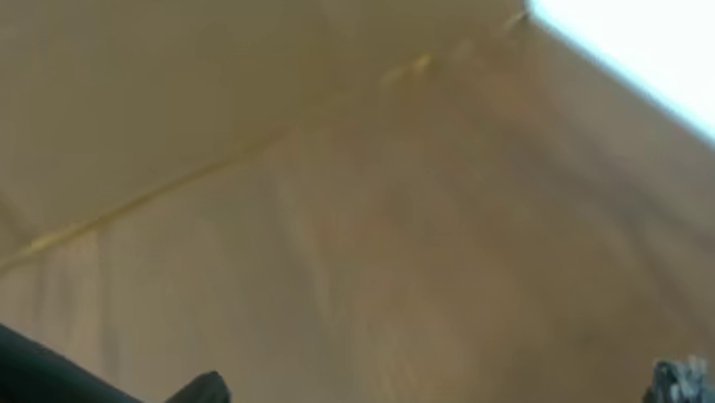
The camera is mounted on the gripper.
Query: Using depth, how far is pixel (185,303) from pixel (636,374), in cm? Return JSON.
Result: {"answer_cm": 40.1}
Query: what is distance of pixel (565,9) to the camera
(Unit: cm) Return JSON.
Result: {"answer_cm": 70.7}
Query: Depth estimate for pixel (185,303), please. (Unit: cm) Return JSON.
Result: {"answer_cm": 64.5}
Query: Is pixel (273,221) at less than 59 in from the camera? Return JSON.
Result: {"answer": true}
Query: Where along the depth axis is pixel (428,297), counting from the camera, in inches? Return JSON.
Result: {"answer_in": 21.5}
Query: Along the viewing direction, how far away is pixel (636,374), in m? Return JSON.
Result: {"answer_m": 0.435}
